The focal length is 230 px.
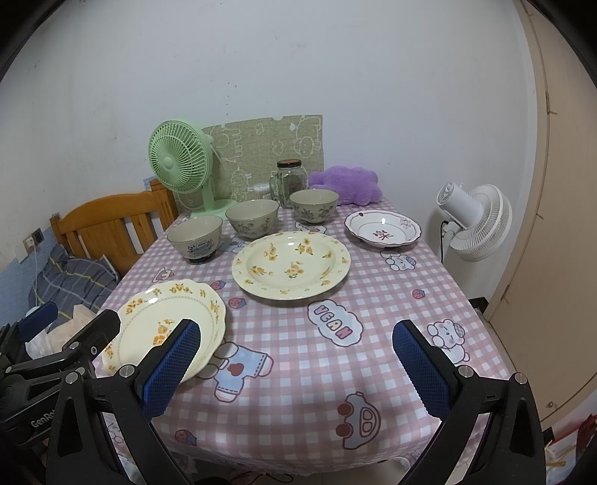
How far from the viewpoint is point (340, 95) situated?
1.929 ft

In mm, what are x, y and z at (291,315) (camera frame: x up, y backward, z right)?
(-89, -333, -7)

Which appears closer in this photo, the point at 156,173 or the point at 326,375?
the point at 326,375

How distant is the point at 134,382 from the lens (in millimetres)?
59

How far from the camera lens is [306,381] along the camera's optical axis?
0.24m

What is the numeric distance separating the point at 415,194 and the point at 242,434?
873mm

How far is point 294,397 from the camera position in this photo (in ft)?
0.73

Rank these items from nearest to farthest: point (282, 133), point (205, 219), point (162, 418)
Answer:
point (162, 418) → point (205, 219) → point (282, 133)

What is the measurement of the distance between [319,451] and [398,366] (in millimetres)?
140

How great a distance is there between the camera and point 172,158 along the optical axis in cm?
48.7

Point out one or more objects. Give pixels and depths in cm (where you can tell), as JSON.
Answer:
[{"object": "desk", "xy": [392, 284], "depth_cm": 37.2}, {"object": "glass jar", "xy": [289, 182]}, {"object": "bigger deep yellow-flower plate", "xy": [291, 264], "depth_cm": 43.2}, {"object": "red motif", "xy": [384, 235], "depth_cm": 50.2}, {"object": "green fan", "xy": [182, 162], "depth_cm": 49.2}]

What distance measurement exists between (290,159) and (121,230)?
2.620 feet

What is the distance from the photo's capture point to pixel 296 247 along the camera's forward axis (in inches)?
18.37

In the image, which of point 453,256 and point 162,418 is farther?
point 453,256

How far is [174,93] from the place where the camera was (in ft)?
1.82

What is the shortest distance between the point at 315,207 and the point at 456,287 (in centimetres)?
34.8

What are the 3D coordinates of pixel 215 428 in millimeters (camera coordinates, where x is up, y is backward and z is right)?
(-190, -188, -89)

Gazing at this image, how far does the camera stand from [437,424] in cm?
16.4
